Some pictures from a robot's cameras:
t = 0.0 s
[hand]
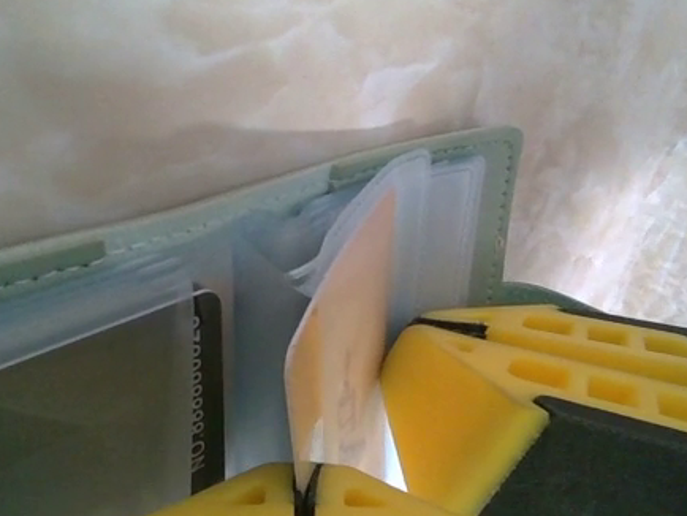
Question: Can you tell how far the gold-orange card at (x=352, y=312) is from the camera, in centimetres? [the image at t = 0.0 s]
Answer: 11.6

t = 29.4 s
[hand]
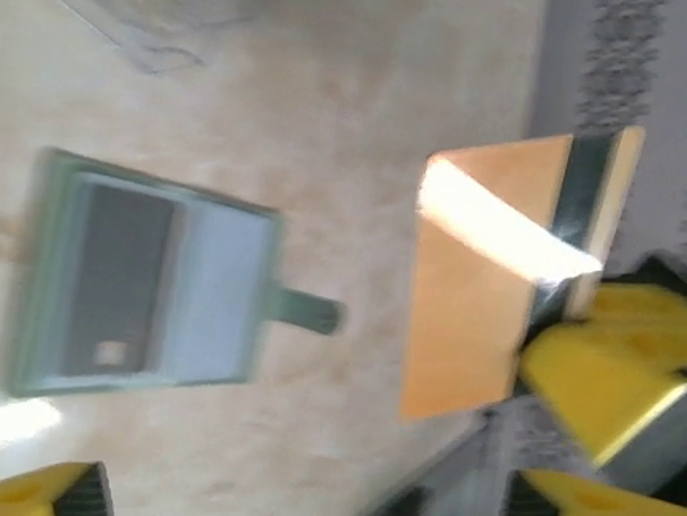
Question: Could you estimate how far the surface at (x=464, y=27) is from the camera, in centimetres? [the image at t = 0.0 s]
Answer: 12.3

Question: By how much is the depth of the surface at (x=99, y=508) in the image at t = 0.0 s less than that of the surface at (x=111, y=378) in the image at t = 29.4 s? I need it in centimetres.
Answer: 19.9

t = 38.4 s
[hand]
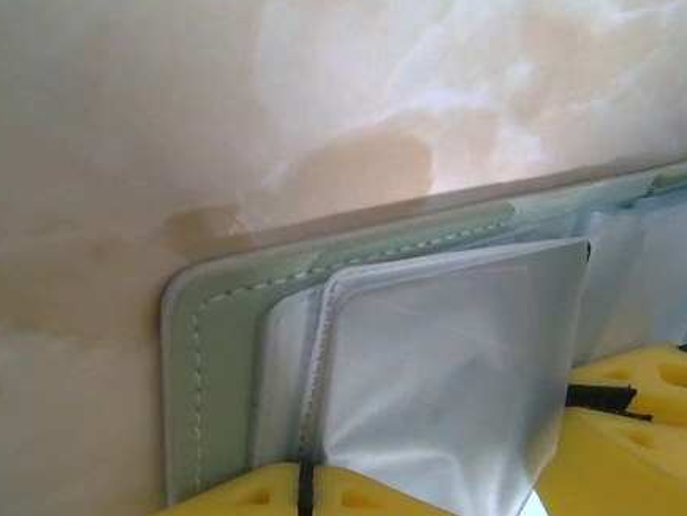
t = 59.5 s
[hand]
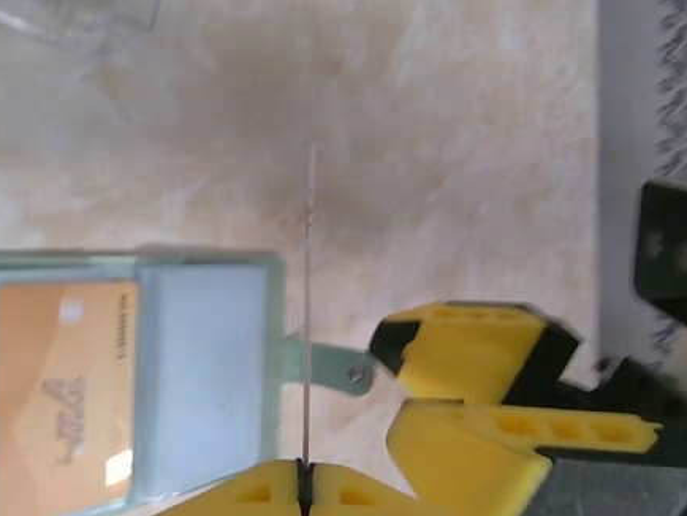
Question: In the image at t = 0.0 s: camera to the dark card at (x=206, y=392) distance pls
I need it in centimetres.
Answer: 9.9

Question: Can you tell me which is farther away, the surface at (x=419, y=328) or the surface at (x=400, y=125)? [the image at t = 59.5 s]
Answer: surface at (x=400, y=125)

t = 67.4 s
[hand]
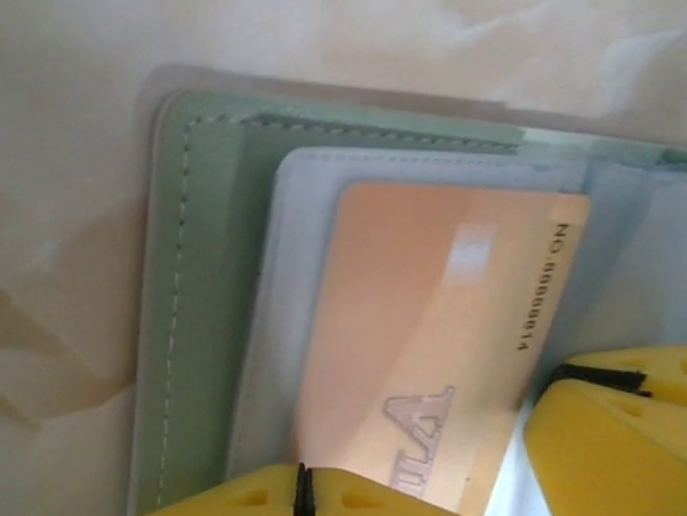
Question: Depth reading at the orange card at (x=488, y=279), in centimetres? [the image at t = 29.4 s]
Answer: 15.9

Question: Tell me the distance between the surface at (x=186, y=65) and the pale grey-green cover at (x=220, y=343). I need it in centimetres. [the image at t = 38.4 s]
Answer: 3.3

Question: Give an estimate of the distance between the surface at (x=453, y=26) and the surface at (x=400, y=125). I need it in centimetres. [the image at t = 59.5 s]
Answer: 8.8

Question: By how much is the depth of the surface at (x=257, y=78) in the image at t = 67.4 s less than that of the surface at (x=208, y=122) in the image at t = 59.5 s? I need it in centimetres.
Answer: 19.3

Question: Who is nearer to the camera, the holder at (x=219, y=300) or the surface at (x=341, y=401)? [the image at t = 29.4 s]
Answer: holder at (x=219, y=300)

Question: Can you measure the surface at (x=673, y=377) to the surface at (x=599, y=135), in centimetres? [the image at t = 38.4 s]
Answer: 5.7

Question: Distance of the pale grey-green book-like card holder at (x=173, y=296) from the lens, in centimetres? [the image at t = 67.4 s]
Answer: 7.8

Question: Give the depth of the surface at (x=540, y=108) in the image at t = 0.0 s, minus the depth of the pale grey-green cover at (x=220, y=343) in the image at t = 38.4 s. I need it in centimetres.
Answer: 8.4

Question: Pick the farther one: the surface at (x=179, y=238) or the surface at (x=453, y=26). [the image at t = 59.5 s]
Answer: surface at (x=453, y=26)

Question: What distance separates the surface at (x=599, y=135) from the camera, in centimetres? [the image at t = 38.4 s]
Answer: 11.2

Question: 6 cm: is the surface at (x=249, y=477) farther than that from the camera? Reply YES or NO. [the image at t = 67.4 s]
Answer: YES

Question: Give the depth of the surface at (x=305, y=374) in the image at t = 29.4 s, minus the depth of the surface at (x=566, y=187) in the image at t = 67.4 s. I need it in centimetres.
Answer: 32.6

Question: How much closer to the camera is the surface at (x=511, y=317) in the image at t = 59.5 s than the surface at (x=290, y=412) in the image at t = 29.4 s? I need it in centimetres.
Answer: 19.4

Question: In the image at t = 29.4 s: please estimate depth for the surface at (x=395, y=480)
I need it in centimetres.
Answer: 60.4

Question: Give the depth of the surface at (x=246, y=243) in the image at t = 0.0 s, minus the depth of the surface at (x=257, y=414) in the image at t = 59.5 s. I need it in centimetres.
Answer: -19.5

